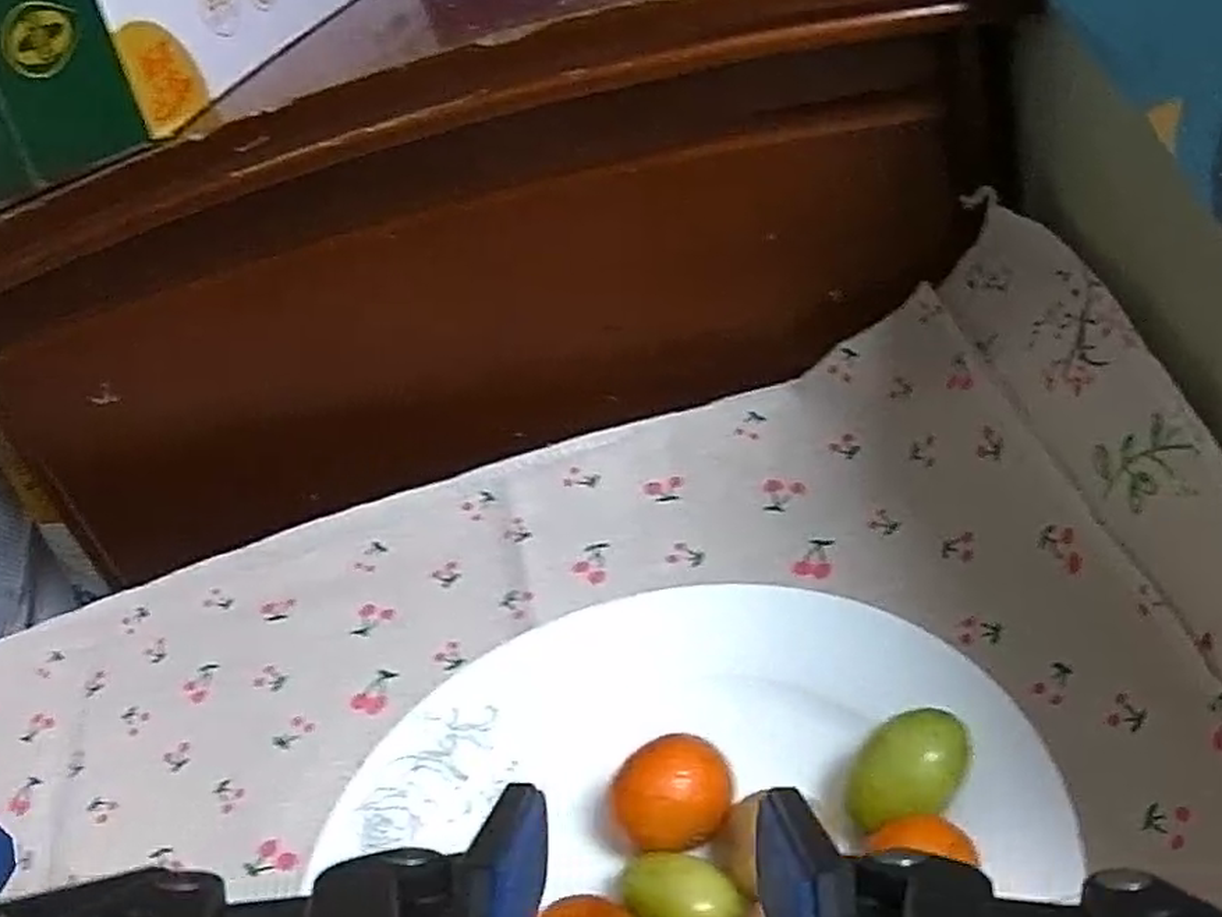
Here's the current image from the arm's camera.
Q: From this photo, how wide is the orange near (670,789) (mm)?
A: About 31mm
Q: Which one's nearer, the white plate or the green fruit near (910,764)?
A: The green fruit
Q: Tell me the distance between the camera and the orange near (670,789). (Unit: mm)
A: About 253mm
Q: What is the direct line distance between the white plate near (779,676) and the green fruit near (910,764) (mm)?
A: About 64mm
